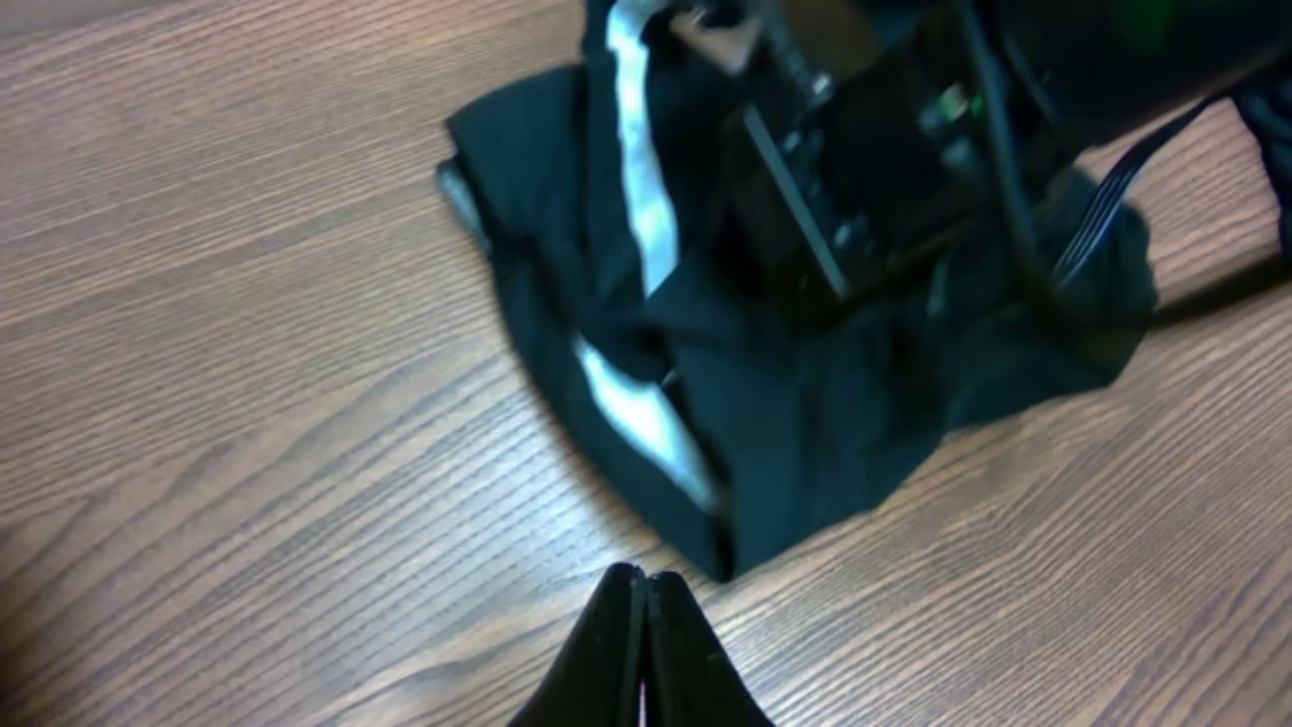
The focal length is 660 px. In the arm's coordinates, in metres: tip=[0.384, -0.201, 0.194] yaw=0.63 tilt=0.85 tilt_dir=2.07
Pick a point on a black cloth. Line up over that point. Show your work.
Black cloth: pixel (818, 410)
Going straight down, the gripper lands at: (578, 617)
Offset right in the picture ≈ 0.105 m
Offset up in the picture ≈ 0.090 m
Picture right, in the arm's axes = (cos(yaw), sin(yaw)) = (cos(0.63), sin(0.63)) = (0.808, 0.589)
Picture up, in the arm's axes = (-sin(yaw), cos(yaw)) = (-0.589, 0.808)
Move = offset right × picture right + offset up × picture up = 0.105 × (0.808, 0.589) + 0.090 × (-0.589, 0.808) = (0.032, 0.135) m
New position = tip + move = (0.384, -0.201) + (0.032, 0.135) = (0.416, -0.066) m
Distance to move = √(0.032² + 0.135²) = 0.139 m
Lined up to begin with (within 0.02 m)? 0.139 ≥ 0.02, so no
